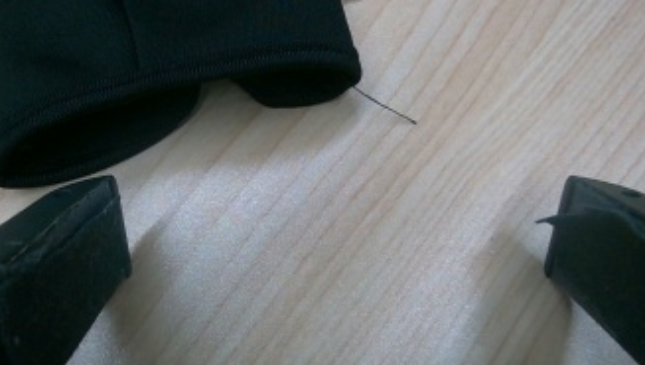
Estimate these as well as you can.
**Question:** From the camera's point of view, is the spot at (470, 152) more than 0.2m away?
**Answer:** no

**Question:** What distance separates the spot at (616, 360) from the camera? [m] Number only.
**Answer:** 0.088

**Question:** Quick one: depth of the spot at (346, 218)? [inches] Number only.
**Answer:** 3.9

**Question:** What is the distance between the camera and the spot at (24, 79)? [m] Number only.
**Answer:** 0.091

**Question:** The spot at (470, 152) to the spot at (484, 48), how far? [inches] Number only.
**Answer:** 1.4

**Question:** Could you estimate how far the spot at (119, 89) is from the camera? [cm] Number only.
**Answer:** 8.9

